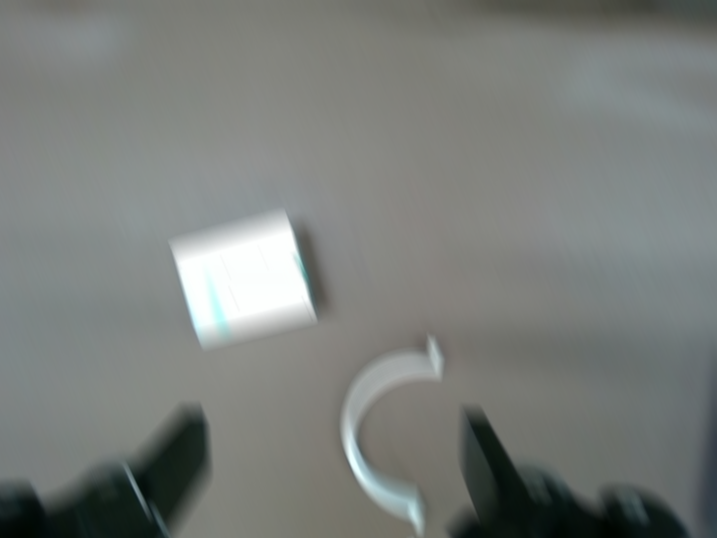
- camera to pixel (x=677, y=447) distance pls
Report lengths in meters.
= 0.453
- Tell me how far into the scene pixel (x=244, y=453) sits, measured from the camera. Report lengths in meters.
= 0.504
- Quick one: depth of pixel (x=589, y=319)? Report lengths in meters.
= 0.453
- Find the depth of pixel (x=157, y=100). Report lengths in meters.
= 0.485
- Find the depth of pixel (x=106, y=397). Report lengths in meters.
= 0.517
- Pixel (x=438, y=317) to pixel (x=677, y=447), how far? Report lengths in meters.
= 0.284
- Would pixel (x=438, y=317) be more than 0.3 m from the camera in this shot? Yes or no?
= yes
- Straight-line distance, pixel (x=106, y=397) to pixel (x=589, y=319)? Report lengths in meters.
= 0.558
